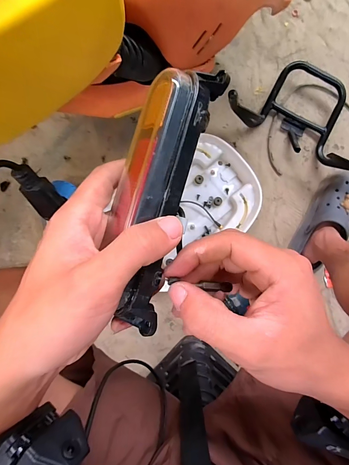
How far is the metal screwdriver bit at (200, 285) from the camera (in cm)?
18.3
